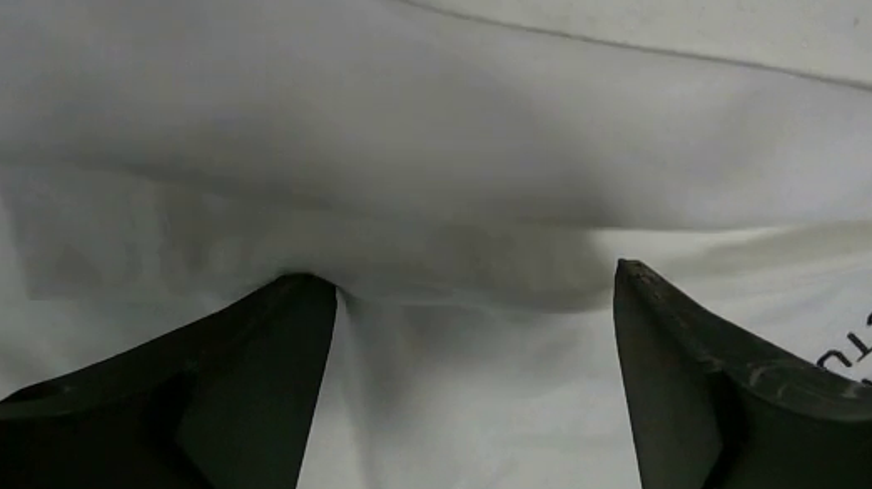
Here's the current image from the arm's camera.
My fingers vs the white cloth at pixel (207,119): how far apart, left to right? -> 5.0 centimeters to the left
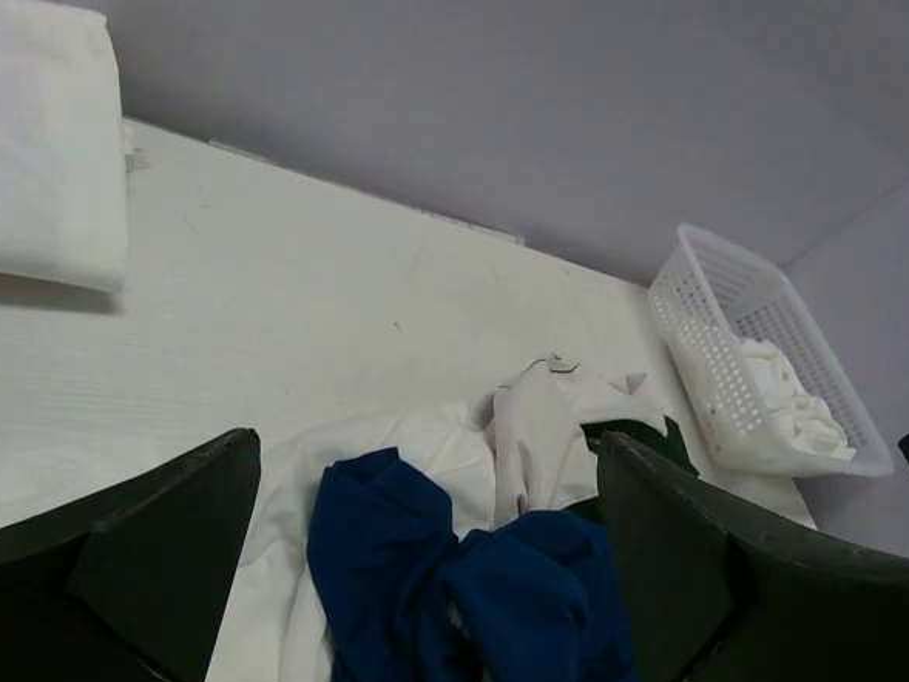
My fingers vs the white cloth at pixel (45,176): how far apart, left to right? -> 26.2 centimeters to the left
